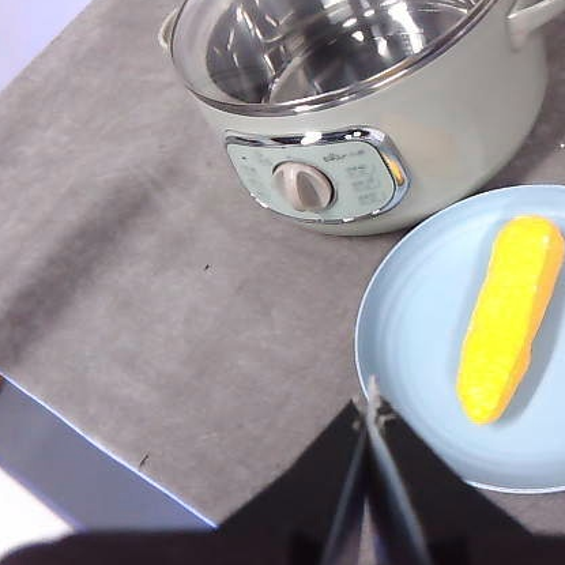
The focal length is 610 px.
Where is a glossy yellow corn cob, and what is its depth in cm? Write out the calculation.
Position in the image: (526, 262)
Endpoints: (473, 420), (540, 216)
Size in the image = √((540 - 473)² + (420 - 216)²) = 215 px
True size ≈ 12.8 cm
Depth = focal length × true size / size in the image = 610 × 12.8 / 215 = 36.3 cm
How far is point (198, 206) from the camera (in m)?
0.540
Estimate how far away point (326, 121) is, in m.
0.349
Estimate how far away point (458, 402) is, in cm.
36.2
